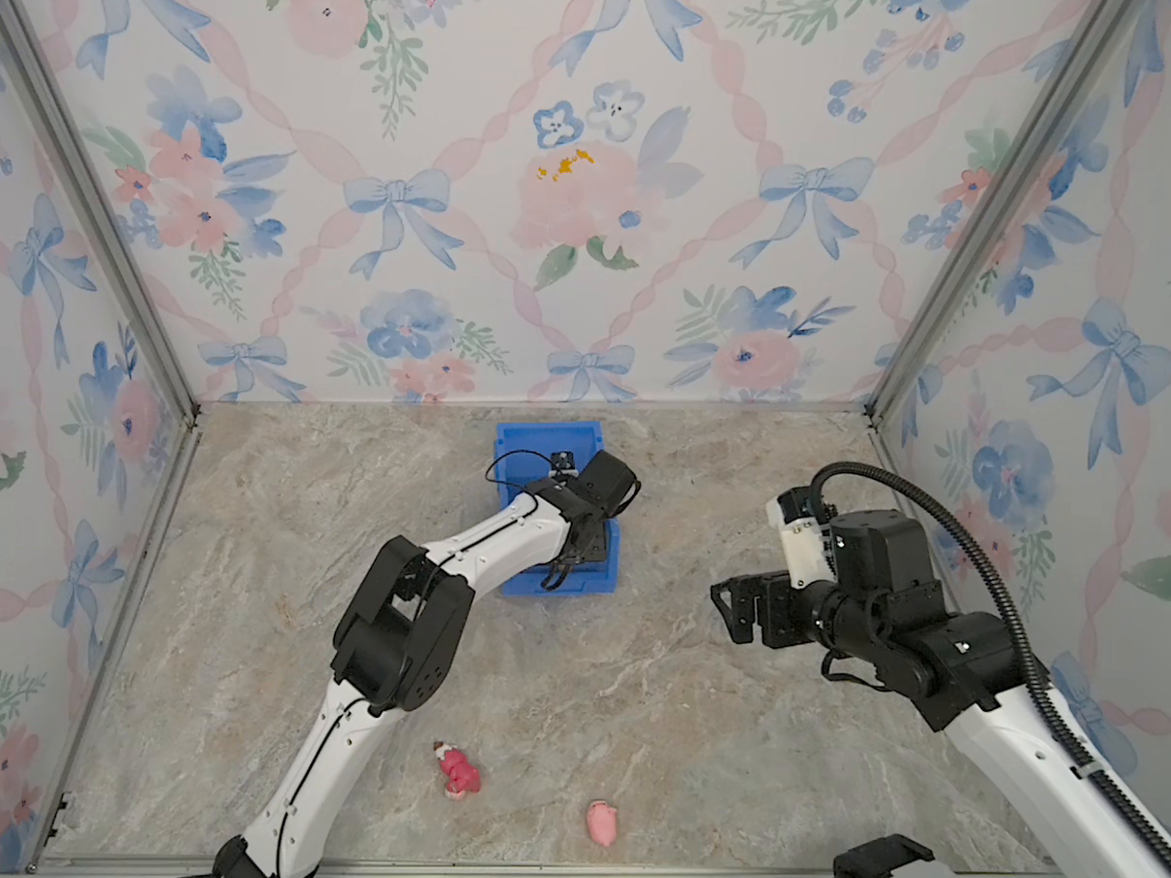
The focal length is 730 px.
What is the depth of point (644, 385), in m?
1.241
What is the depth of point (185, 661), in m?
0.941
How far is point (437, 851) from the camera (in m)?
0.803
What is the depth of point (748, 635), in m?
0.697
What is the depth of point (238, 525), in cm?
107.9
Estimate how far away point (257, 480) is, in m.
1.130
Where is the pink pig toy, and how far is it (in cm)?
(602, 818), 80.8 cm
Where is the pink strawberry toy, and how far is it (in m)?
(459, 777), 0.818 m
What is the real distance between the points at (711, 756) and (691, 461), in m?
0.464
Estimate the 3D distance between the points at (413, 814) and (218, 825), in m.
0.219
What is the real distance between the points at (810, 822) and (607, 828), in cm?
23.6
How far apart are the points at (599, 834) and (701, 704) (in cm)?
21.0
